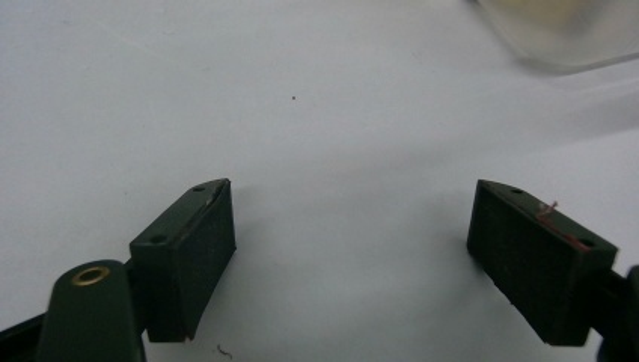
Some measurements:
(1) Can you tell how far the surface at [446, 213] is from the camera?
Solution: 4.4 inches
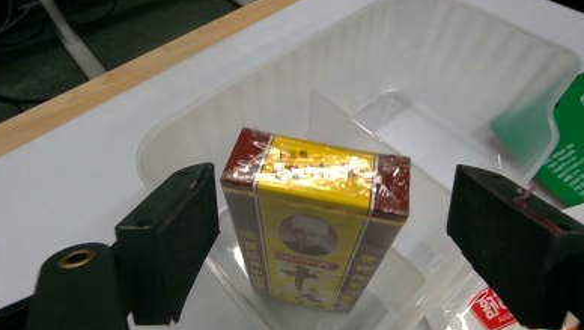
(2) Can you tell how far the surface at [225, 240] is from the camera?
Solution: 8.8 inches
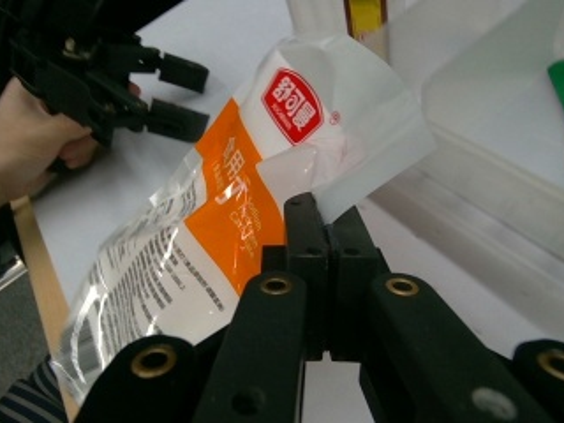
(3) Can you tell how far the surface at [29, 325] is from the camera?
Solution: 47.8 inches
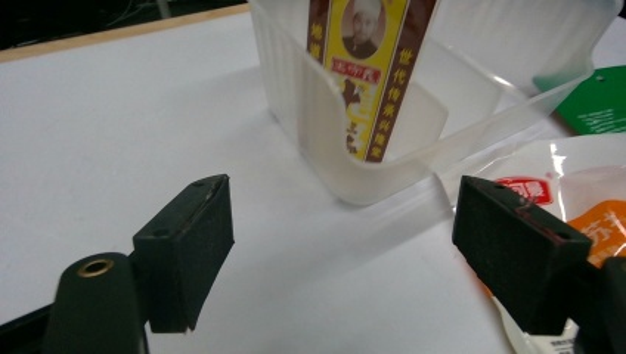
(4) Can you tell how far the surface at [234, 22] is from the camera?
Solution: 13.9 inches
